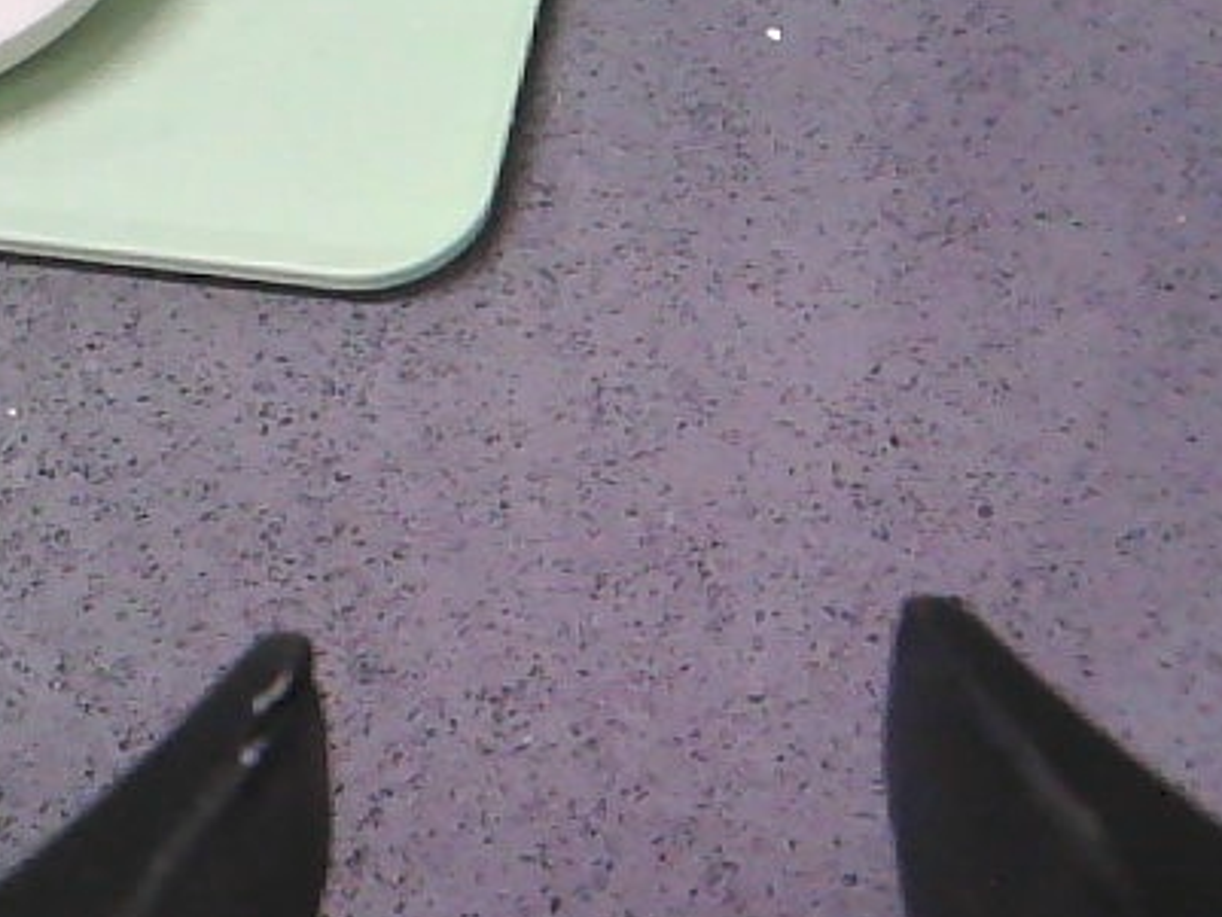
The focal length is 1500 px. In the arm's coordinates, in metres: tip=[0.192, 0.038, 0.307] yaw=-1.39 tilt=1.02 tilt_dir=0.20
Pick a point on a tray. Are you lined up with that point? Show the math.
Tray: pixel (284, 95)
Spot straight below the gripper: below the picture
Offset right in the picture ≈ -0.100 m
Offset up in the picture ≈ 0.270 m
Picture right, in the arm's axes = (cos(yaw), sin(yaw)) = (cos(-1.39), sin(-1.39)) = (0.180, -0.984)
Picture up, in the arm's axes = (-sin(yaw), cos(yaw)) = (0.984, 0.180)
Move = offset right × picture right + offset up × picture up = -0.100 × (0.180, -0.984) + 0.270 × (0.984, 0.180) = (0.248, 0.147) m
New position = tip + move = (0.192, 0.038) + (0.248, 0.147) = (0.440, 0.185) m
Distance to move = √(0.248² + 0.147²) = 0.288 m
Lined up (within 0.02 m)? 0.288 ≥ 0.02, so no
